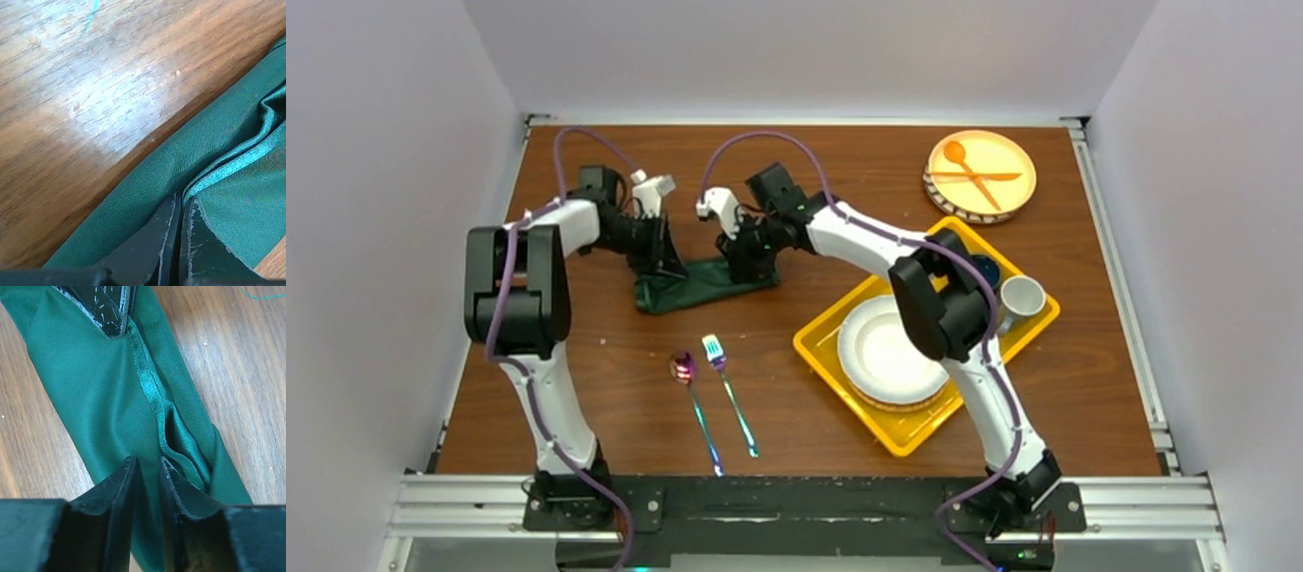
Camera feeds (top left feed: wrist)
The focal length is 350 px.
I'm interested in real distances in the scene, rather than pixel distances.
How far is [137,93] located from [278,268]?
151 mm

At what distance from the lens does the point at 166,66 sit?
0.135 metres

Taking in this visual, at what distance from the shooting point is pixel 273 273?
20.6 centimetres

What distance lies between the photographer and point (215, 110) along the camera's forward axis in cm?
14.5

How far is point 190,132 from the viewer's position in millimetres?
142

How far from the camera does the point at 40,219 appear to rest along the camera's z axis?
0.130 meters

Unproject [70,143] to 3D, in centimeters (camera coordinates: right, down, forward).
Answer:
(-2.5, 0.0, 12.7)

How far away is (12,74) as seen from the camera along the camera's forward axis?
11.4 centimetres

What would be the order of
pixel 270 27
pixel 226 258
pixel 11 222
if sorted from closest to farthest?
1. pixel 226 258
2. pixel 11 222
3. pixel 270 27

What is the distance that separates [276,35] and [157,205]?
9.6cm

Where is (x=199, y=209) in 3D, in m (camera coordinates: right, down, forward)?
(0.020, 0.024, 0.122)

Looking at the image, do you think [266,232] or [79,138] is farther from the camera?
[266,232]

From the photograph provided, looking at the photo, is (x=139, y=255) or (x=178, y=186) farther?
(x=178, y=186)

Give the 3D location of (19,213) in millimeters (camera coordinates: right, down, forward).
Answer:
(-42, 24, 126)

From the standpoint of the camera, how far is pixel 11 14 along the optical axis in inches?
4.29

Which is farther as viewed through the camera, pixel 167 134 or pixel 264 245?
pixel 264 245

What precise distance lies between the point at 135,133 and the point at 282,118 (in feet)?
0.235

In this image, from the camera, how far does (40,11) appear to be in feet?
0.367

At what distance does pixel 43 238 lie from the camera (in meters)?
0.133

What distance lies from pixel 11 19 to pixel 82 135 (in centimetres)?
4.2

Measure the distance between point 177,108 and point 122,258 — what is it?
76mm

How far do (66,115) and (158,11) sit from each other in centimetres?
5.0

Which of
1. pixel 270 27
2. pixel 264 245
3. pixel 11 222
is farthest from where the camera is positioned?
pixel 264 245
